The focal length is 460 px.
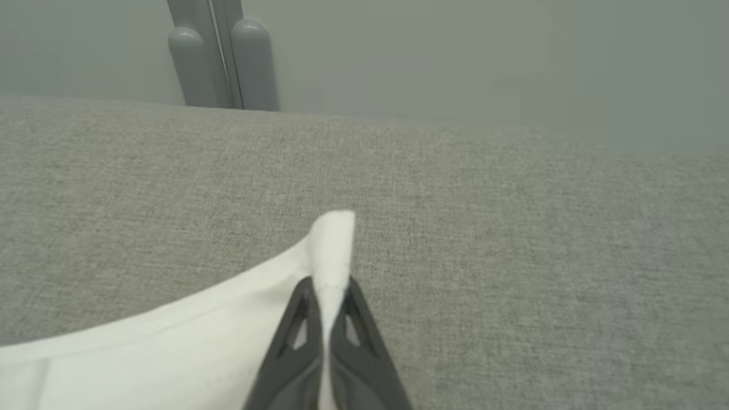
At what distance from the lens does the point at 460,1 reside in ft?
1.53

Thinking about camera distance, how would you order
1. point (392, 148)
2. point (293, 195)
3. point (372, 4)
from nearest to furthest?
1. point (293, 195)
2. point (392, 148)
3. point (372, 4)

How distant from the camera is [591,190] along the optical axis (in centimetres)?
17.8

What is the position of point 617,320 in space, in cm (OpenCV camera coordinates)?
(7.2, 3.3, 13.8)

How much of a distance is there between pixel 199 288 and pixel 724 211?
0.18 meters

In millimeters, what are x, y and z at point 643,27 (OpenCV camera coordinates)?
(260, -165, 477)

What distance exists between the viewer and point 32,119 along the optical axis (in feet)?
0.61

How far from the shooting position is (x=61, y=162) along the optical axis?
0.17 m

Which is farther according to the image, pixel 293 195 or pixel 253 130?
pixel 253 130

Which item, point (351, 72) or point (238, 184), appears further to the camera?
point (351, 72)

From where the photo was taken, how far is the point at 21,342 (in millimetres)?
114

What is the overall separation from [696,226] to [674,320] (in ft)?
0.15

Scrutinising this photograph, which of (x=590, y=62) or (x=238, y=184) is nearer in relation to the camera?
(x=238, y=184)

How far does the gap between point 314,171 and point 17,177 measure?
0.365ft

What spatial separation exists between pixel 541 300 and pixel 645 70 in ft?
1.52

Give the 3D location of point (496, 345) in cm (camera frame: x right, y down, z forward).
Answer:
(3.6, 3.9, 12.9)

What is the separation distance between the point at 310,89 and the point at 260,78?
58 millimetres

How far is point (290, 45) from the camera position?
50.9 centimetres

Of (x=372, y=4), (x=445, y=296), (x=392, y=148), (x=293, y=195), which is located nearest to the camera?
(x=445, y=296)

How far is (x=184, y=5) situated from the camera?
0.47 metres

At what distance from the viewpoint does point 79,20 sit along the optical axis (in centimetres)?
47.5

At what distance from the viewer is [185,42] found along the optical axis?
1.600 ft

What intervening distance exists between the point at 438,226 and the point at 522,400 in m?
0.06
